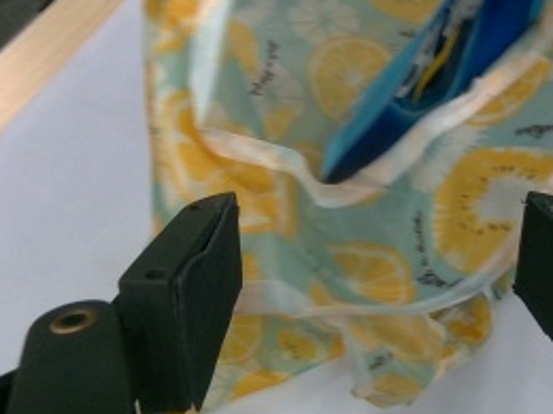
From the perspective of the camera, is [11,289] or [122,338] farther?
[11,289]

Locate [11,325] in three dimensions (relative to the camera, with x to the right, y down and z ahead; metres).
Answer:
(-0.169, 0.076, 0.321)

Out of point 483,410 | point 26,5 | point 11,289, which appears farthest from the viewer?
point 26,5

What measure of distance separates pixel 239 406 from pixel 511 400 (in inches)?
7.05

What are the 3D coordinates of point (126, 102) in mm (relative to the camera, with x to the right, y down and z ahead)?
(-120, -85, 390)

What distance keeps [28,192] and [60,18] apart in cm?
18.5

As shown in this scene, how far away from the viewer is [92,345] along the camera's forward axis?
0.065 metres

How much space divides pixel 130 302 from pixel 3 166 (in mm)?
349

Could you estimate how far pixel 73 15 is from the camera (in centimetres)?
44.3

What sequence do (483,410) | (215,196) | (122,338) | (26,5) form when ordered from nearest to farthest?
(122,338), (215,196), (483,410), (26,5)

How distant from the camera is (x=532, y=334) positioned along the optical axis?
1.014ft

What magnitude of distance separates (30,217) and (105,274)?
0.072 metres

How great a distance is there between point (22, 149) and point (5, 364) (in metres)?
0.156

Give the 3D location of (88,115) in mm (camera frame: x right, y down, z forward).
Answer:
(-148, -73, 385)

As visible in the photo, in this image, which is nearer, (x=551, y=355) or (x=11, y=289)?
(x=551, y=355)

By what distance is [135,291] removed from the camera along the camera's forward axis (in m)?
0.071

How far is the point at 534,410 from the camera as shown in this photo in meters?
0.290

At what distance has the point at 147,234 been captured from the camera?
34.4 centimetres

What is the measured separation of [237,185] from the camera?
14.3 centimetres

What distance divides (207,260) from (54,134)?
1.123ft

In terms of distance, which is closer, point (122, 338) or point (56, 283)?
point (122, 338)

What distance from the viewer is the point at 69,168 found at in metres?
0.366

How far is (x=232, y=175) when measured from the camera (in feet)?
0.468
